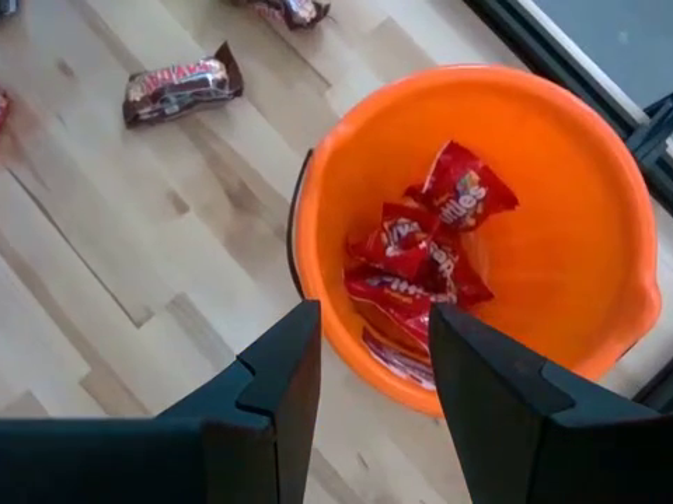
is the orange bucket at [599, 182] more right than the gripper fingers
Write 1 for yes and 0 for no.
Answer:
1
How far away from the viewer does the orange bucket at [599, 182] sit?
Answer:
Approx. 22.6 cm.
